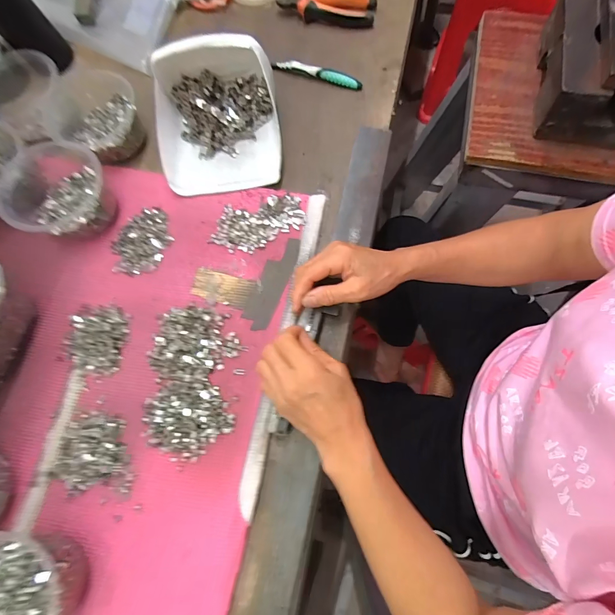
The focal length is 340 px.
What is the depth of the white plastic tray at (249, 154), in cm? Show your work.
Endpoints: (215, 33), (215, 194)
Real size ≈ 20.5 cm
Apparent size = 194 − 33 = 161 px
Distance from the camera = focal length × real size / apparent size = 340 × 20.5 / 161 = 43.3 cm
